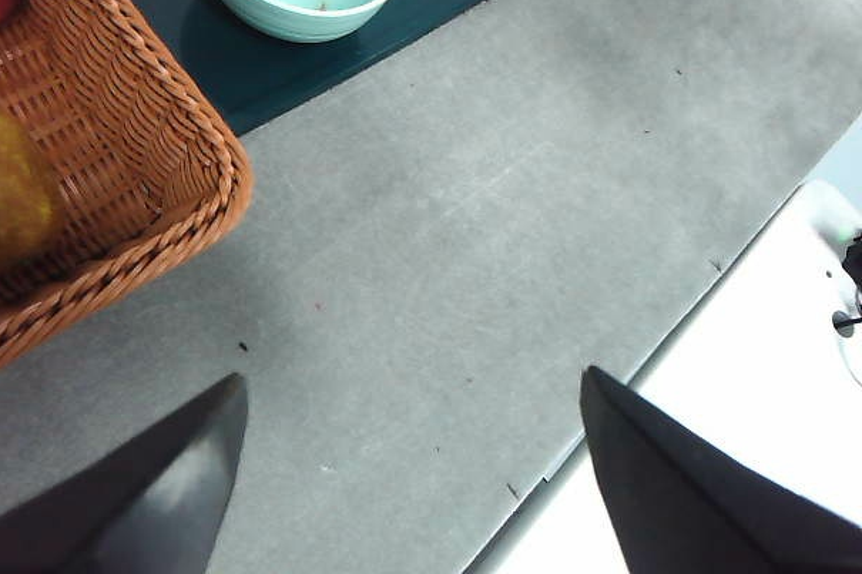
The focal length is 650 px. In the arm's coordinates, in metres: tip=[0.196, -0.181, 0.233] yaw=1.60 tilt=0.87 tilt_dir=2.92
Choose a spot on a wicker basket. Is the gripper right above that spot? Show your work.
Wicker basket: pixel (154, 171)
Where the gripper would land: (291, 493)
Offset right in the picture ~ -0.083 m
Offset up in the picture ~ 0.143 m
Picture right, in the arm's axes = (cos(yaw), sin(yaw)) = (cos(1.60), sin(1.60)) = (-0.029, 1.000)
Picture up, in the arm's axes = (-sin(yaw), cos(yaw)) = (-1.000, -0.029)
Move = offset right * picture right + offset up * picture up = -0.083 * (-0.029, 1.000) + 0.143 * (-1.000, -0.029) = (-0.141, -0.087) m
Goal = tip + move = (0.196, -0.181) + (-0.141, -0.087) = (0.055, -0.268) m
Length of the move = sqrt((-0.141)**2 + (-0.087)**2) = 0.166 m
Lined up (within 0.02 m)? 0.166 >= 0.02, so no
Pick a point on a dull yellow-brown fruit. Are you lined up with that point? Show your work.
Dull yellow-brown fruit: pixel (4, 195)
Where the gripper would land: (291, 493)
Offset right in the picture ~ -0.132 m
Offset up in the picture ~ 0.106 m
Picture right, in the arm's axes = (cos(yaw), sin(yaw)) = (cos(1.60), sin(1.60)) = (-0.029, 1.000)
Picture up, in the arm's axes = (-sin(yaw), cos(yaw)) = (-1.000, -0.029)
Move = offset right * picture right + offset up * picture up = -0.132 * (-0.029, 1.000) + 0.106 * (-1.000, -0.029) = (-0.102, -0.135) m
Goal = tip + move = (0.196, -0.181) + (-0.102, -0.135) = (0.094, -0.316) m
Length of the move = sqrt((-0.102)**2 + (-0.135)**2) = 0.169 m
Lined up (within 0.02 m)? 0.169 >= 0.02, so no
